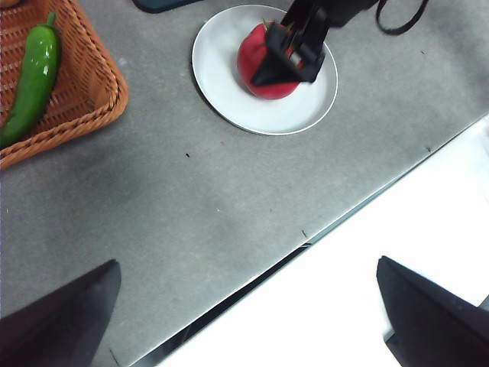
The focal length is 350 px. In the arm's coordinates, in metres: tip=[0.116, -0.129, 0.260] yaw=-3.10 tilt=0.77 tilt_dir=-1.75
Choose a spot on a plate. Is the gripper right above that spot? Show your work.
Plate: pixel (230, 100)
Going straight down, the gripper lands at: (202, 307)
Error right in the image ≈ 0.022 m
Error up in the image ≈ 0.235 m
Image right, in the arm's axes = (cos(yaw), sin(yaw)) = (cos(-3.10), sin(-3.10)) = (-0.999, -0.042)
Image up, in the arm's axes = (-sin(yaw), cos(yaw)) = (0.042, -0.999)
Move = error right * image right + error up * image up = 0.022 * (-0.999, -0.042) + 0.235 * (0.042, -0.999) = (-0.012, -0.236) m
Target = tip + move = (0.116, -0.129) + (-0.012, -0.236) = (0.104, -0.365) m
Distance to move = sqrt((-0.012)^2 + (-0.236)^2) = 0.236 m
Lined up (within 0.02 m)? 0.236 >= 0.02, so no
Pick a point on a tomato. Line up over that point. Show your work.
Tomato: pixel (250, 60)
Going straight down, the gripper lands at: (202, 307)
Error right in the image ≈ 0.039 m
Error up in the image ≈ 0.260 m
Image right, in the arm's axes = (cos(yaw), sin(yaw)) = (cos(-3.10), sin(-3.10)) = (-0.999, -0.042)
Image up, in the arm's axes = (-sin(yaw), cos(yaw)) = (0.042, -0.999)
Move = error right * image right + error up * image up = 0.039 * (-0.999, -0.042) + 0.260 * (0.042, -0.999) = (-0.028, -0.261) m
Target = tip + move = (0.116, -0.129) + (-0.028, -0.261) = (0.088, -0.390) m
Distance to move = sqrt((-0.028)^2 + (-0.261)^2) = 0.262 m
Lined up to begin with (within 0.02 m)? 0.262 >= 0.02, so no
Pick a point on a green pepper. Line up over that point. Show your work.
Green pepper: pixel (34, 73)
Going straight down, the gripper lands at: (202, 307)
Error right in the image ≈ -0.175 m
Error up in the image ≈ 0.212 m
Image right, in the arm's axes = (cos(yaw), sin(yaw)) = (cos(-3.10), sin(-3.10)) = (-0.999, -0.042)
Image up, in the arm's axes = (-sin(yaw), cos(yaw)) = (0.042, -0.999)
Move = error right * image right + error up * image up = -0.175 * (-0.999, -0.042) + 0.212 * (0.042, -0.999) = (0.184, -0.204) m
Target = tip + move = (0.116, -0.129) + (0.184, -0.204) = (0.300, -0.333) m
Distance to move = sqrt(0.184^2 + (-0.204)^2) = 0.275 m
Lined up to begin with (within 0.02 m)? 0.275 >= 0.02, so no
